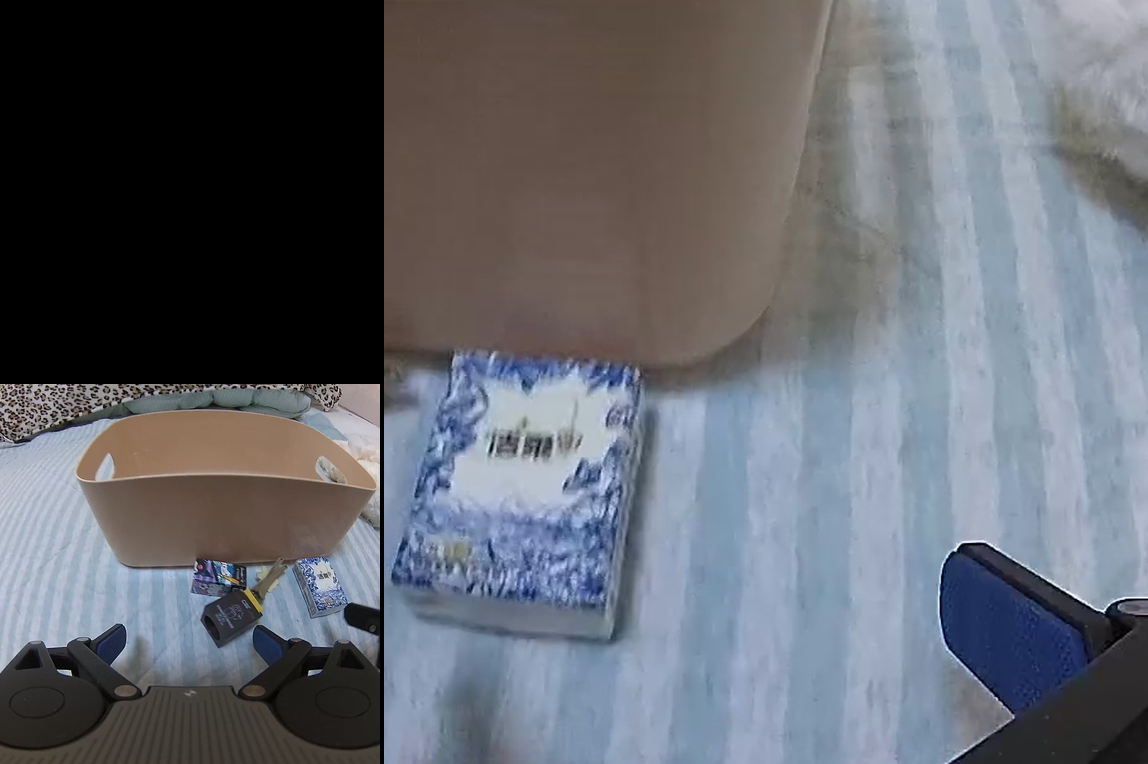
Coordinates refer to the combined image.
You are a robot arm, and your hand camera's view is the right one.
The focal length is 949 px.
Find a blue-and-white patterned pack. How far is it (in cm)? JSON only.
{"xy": [525, 488], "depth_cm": 20.0}
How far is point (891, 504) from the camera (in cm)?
21.7
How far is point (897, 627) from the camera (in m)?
0.198
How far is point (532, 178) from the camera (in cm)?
18.2
